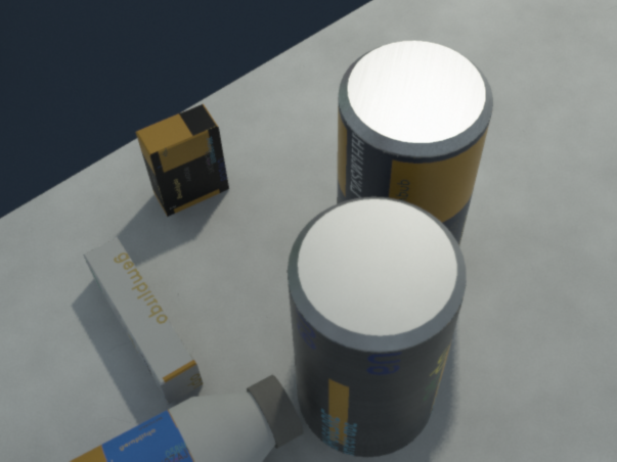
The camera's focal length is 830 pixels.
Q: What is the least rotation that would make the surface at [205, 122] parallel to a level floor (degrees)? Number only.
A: 0
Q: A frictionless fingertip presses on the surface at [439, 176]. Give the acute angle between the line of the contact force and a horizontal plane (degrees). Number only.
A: 0
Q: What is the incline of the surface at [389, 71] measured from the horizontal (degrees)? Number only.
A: 0
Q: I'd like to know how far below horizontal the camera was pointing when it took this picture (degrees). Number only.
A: 57
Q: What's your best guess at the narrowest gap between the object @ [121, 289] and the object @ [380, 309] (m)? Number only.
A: 0.046
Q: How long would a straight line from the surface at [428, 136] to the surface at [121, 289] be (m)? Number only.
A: 0.174
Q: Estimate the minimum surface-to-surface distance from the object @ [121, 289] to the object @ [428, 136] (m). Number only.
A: 0.094
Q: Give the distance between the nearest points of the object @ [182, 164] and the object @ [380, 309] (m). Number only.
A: 0.111
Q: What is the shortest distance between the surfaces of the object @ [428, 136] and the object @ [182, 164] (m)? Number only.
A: 0.068
